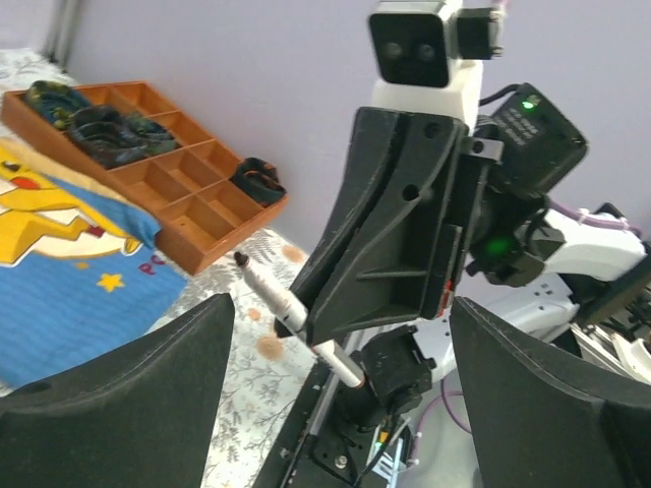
1. i need the depth for point (114, 412)
Reply in plain English.
Around 7.4 cm.
2. i need the depth for point (241, 206)
Reply in plain English.
Around 73.5 cm.
3. i need the depth for point (61, 96)
Reply in plain English.
Around 63.6 cm.
4. i need the depth for point (438, 412)
Reply in plain English.
Around 67.9 cm.
5. i need the depth for point (511, 37)
Reply in plain English.
Around 61.6 cm.
6. i need the depth for point (28, 46)
Reply in plain English.
Around 78.9 cm.
